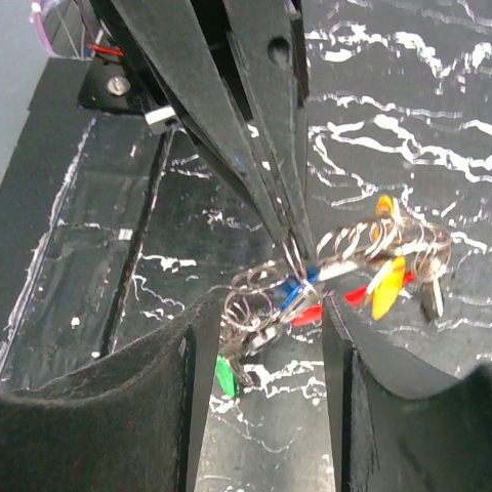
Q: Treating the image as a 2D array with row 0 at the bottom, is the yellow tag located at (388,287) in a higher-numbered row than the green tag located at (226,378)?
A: yes
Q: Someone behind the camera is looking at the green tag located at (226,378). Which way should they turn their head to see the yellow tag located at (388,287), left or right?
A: right
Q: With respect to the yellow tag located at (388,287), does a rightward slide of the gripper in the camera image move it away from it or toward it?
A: toward it
